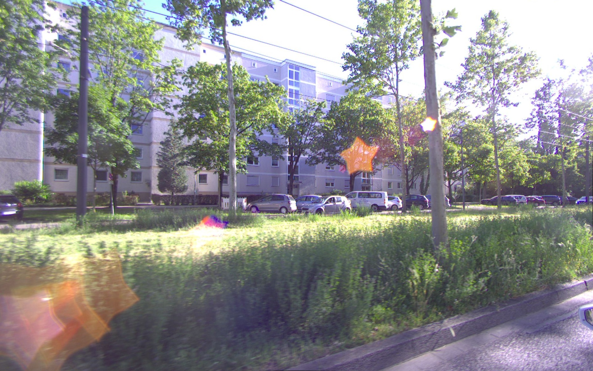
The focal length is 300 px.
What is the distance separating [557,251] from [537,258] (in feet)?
2.99

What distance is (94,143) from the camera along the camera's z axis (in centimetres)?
1937

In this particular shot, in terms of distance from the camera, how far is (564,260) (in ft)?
17.7

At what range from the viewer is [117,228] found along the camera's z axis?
10525 millimetres

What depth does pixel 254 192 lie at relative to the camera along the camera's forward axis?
120 feet

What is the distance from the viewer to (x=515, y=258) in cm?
476

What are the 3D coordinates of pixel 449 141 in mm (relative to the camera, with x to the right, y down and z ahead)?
(21370, -6344, 43056)

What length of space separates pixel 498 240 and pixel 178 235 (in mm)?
8069

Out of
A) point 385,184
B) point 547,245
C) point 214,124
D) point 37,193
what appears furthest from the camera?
point 385,184

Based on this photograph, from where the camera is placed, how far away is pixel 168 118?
36286mm

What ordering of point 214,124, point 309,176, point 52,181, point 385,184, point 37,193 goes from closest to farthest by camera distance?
point 214,124 < point 37,193 < point 52,181 < point 309,176 < point 385,184

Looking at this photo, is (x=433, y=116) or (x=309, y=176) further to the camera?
(x=309, y=176)

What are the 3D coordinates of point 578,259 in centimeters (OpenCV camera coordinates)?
(543, 134, 590)

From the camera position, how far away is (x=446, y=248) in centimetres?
471

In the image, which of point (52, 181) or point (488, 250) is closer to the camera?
point (488, 250)

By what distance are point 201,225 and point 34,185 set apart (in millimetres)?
24567

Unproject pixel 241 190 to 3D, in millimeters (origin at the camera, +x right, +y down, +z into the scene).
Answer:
(-8062, 415, 43089)

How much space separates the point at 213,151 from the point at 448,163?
30.6 metres

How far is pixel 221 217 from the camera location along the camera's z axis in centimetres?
1215

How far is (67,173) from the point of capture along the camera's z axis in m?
32.5

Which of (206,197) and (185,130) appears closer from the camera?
(185,130)

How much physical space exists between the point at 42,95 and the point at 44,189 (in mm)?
10840

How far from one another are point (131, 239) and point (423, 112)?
7870 mm
